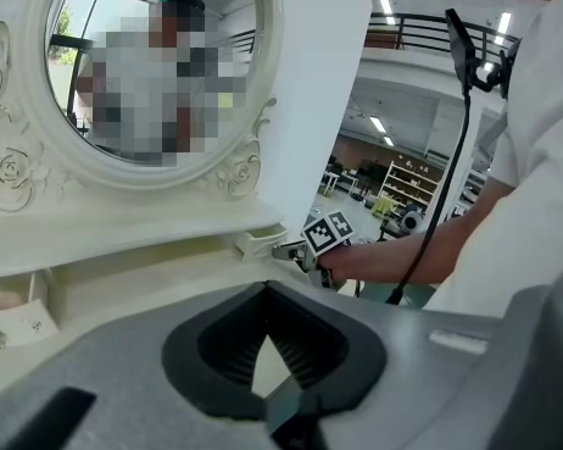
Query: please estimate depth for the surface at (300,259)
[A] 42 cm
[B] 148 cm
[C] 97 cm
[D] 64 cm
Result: A
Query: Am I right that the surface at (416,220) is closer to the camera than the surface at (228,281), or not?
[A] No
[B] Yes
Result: A
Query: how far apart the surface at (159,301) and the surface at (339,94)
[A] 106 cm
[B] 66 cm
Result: A
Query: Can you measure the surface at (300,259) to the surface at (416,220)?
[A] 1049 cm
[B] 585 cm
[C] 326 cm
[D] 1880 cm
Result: C
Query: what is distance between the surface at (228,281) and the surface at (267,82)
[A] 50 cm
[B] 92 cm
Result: A
